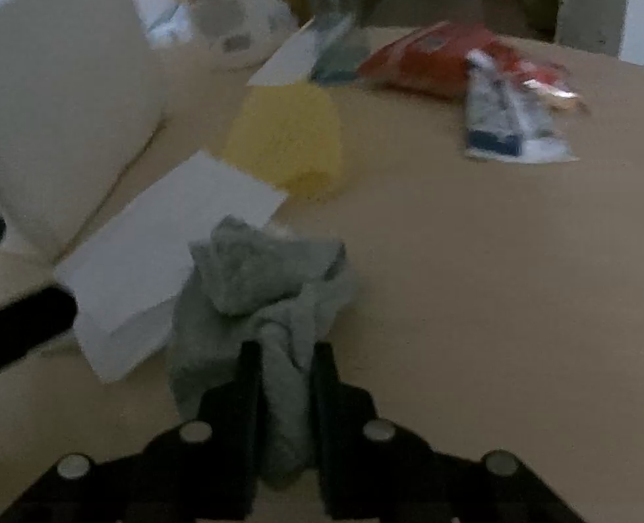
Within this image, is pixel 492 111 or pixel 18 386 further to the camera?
pixel 492 111

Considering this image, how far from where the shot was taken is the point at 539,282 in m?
0.173

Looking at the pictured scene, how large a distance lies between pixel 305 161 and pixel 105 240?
119 mm

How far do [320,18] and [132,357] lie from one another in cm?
27.7

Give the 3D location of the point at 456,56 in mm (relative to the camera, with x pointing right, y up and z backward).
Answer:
(104, 152, -264)

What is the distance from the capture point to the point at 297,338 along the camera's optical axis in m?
0.118

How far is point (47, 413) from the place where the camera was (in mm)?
155

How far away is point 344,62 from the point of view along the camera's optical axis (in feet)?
1.003

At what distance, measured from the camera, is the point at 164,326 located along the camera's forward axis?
16.3 cm

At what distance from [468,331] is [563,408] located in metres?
0.055

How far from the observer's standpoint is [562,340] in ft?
0.501

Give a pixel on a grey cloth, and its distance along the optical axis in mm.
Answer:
(265, 283), 133 mm

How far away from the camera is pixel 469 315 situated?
0.550 ft

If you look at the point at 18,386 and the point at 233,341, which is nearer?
the point at 233,341

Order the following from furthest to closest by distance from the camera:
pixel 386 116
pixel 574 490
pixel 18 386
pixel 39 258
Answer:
pixel 386 116 > pixel 39 258 > pixel 18 386 > pixel 574 490

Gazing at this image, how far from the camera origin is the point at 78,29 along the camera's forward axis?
0.644 ft

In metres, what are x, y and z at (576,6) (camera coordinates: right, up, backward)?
(1.268, 1.200, -1.367)

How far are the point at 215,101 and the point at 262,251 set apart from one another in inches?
9.57
